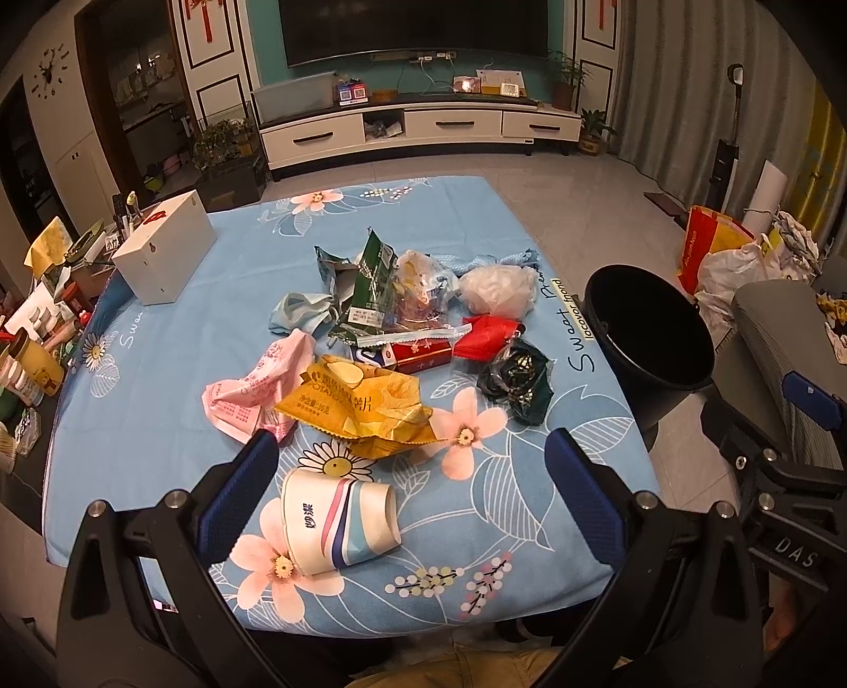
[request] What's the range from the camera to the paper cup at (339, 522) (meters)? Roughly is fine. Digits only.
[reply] 0.20
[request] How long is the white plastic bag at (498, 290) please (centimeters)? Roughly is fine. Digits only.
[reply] 8
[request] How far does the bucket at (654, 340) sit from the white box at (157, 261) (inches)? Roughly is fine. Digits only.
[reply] 32
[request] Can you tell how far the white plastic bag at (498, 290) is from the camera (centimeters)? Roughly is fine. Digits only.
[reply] 31
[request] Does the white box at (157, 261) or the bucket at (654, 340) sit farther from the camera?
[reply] bucket
